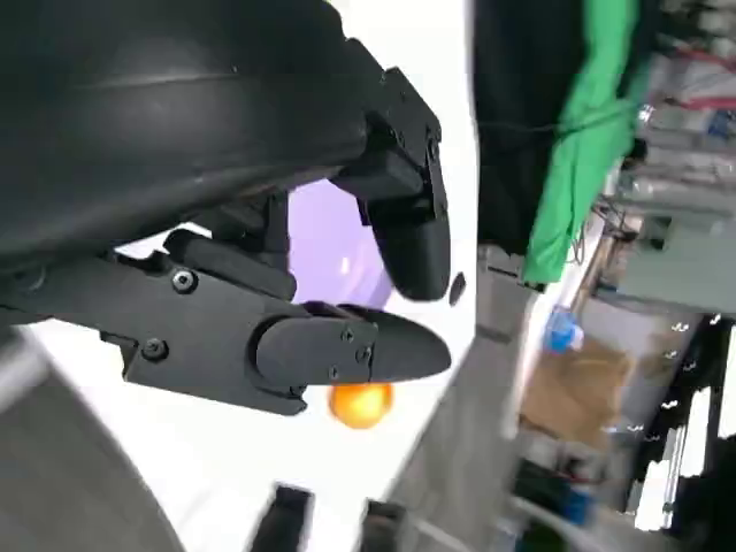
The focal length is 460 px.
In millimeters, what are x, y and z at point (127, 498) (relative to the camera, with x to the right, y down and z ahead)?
(-657, 590, 1191)

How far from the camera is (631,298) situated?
114.7 cm

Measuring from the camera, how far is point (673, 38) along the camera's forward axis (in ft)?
3.164

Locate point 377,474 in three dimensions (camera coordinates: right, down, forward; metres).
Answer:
(0.005, 0.282, 0.646)

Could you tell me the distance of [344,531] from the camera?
0.600 m

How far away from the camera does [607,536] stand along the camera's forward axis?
4.969m

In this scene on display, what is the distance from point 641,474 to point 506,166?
225.80 inches

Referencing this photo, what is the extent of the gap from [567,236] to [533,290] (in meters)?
0.144

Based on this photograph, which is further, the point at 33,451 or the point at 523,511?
the point at 523,511

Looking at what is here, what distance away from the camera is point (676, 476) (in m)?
4.711

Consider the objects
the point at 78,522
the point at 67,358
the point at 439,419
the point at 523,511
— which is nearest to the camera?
the point at 67,358

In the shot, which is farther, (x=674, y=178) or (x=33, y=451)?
(x=674, y=178)

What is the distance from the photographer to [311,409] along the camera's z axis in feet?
1.451

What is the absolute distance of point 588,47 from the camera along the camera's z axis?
642 mm

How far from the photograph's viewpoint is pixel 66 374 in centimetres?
22.8

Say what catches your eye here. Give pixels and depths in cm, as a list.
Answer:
- plate (335,246): 39.9 cm
- roll (362,403): 45.2 cm

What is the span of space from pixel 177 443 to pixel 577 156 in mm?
753

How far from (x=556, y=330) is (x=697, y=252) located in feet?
1.332
